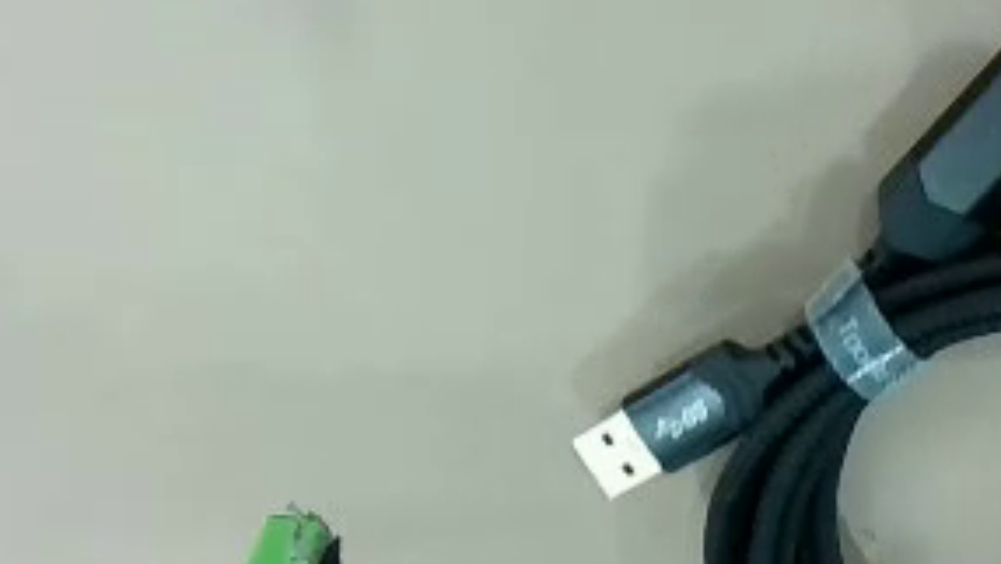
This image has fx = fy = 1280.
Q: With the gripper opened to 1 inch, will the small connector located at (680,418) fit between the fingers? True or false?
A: True
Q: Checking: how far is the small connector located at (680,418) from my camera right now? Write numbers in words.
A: Eight inches
